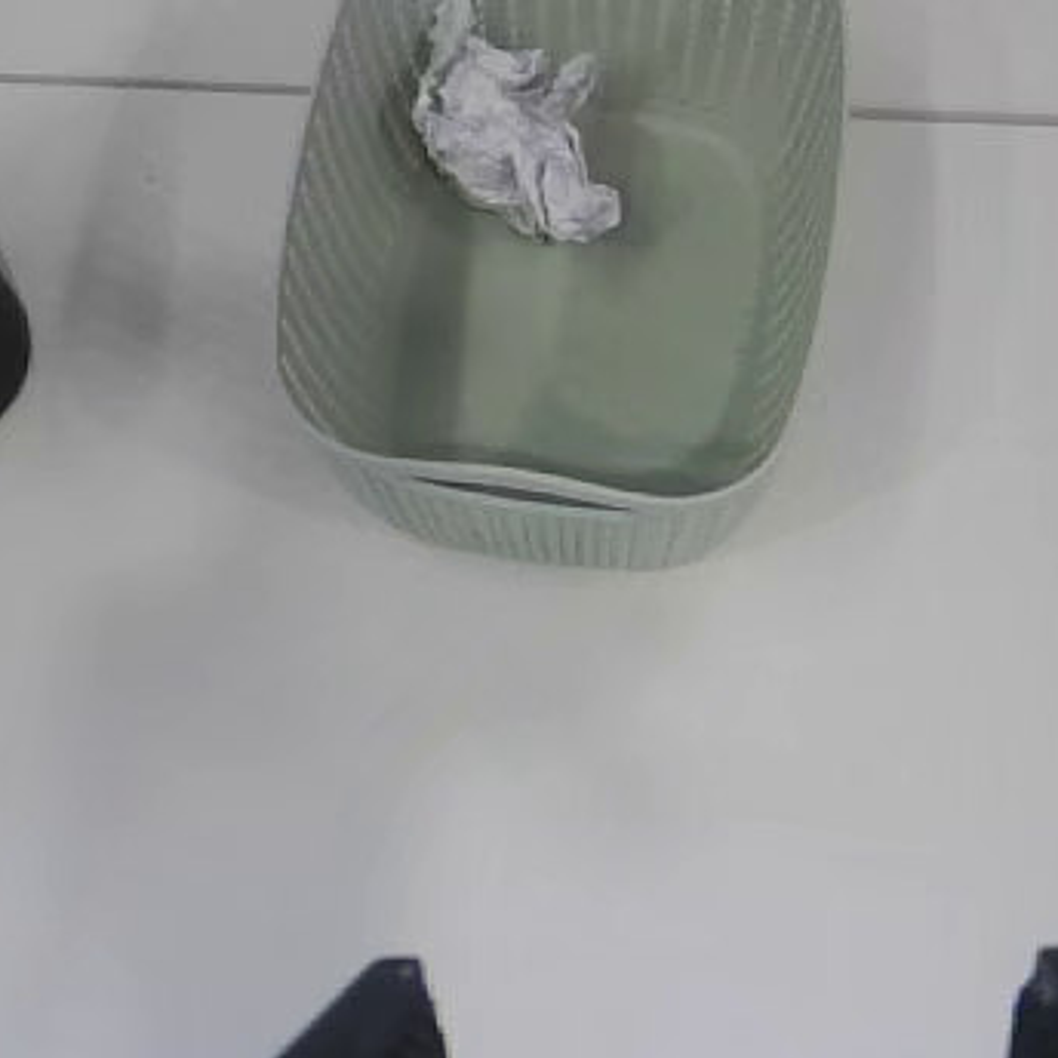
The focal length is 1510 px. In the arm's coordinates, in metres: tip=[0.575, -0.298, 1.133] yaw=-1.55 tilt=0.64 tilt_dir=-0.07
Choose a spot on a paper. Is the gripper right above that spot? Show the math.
Paper: at (493, 109)
Going straight down, the gripper lands at: (620, 999)
Offset right in the image ≈ -0.043 m
Offset up in the image ≈ 0.282 m
Image right, in the arm's axes = (cos(yaw), sin(yaw)) = (cos(-1.55), sin(-1.55)) = (0.021, -1.000)
Image up, in the arm's axes = (-sin(yaw), cos(yaw)) = (1.000, 0.021)
Move = offset right * image right + offset up * image up = -0.043 * (0.021, -1.000) + 0.282 * (1.000, 0.021) = (0.281, 0.049) m
Target = tip + move = (0.575, -0.298) + (0.281, 0.049) = (0.856, -0.249) m
Length of the move = sqrt(0.281^2 + 0.049^2) = 0.285 m
Lined up (within 0.02 m)? 0.285 >= 0.02, so no
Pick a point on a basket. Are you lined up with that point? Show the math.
Basket: at (521, 398)
Going straight down, the gripper lands at: (620, 999)
Offset right in the image ≈ -0.035 m
Offset up in the image ≈ 0.204 m
Image right, in the arm's axes = (cos(yaw), sin(yaw)) = (cos(-1.55), sin(-1.55)) = (0.021, -1.000)
Image up, in the arm's axes = (-sin(yaw), cos(yaw)) = (1.000, 0.021)
Move = offset right * image right + offset up * image up = -0.035 * (0.021, -1.000) + 0.204 * (1.000, 0.021) = (0.203, 0.039) m
Target = tip + move = (0.575, -0.298) + (0.203, 0.039) = (0.778, -0.259) m
Length of the move = sqrt(0.203^2 + 0.039^2) = 0.207 m
Lined up (within 0.02 m)? 0.207 >= 0.02, so no
